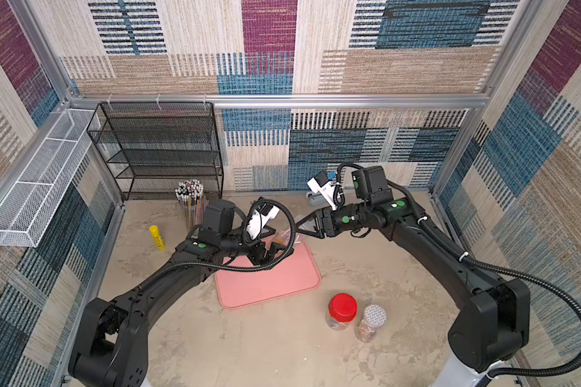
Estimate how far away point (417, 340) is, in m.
0.887
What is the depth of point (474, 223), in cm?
105.9
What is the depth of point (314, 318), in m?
0.933
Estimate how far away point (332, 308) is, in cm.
84.3
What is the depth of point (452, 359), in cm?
56.4
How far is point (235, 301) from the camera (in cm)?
95.5
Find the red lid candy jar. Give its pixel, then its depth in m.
(343, 307), 0.851 m
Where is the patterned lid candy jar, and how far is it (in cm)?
(375, 316), 80.5 cm
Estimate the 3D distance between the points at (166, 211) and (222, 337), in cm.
52.2
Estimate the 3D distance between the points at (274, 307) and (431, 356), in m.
0.431
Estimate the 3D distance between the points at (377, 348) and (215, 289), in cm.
47.3
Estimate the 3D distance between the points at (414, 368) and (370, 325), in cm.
17.9
